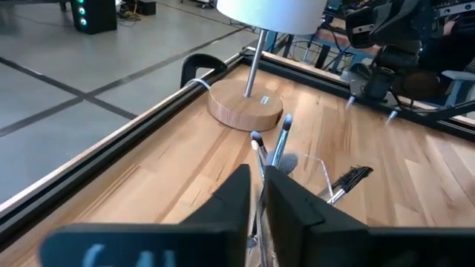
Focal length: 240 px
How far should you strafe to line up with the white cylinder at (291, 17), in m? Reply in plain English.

The side-to-side move that centers the gripper on the white cylinder at (291, 17) is 0.057 m right.

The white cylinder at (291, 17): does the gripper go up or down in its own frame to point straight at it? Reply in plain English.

For pointing at the white cylinder at (291, 17), the required vertical shift in the gripper's frame is up.

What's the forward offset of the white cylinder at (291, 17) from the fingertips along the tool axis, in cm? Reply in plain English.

Moving straight along its axis, the tool tip reaches the level of the white cylinder at (291, 17) after 25.3 cm.

